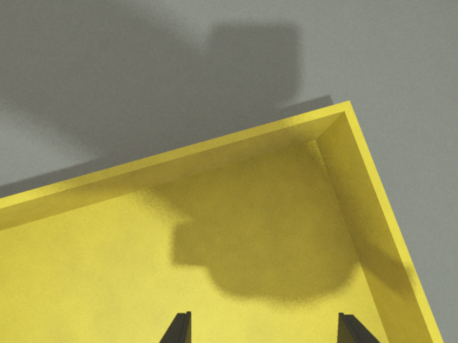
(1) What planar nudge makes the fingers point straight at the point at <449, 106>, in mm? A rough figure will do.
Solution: 148 right / 99 up
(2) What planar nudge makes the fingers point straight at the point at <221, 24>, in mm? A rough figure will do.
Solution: 21 left / 160 up
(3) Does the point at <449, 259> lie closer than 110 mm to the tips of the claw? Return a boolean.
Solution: false
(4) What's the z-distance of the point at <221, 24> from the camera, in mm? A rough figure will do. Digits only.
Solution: 264
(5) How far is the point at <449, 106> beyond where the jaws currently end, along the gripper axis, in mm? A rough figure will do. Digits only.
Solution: 125
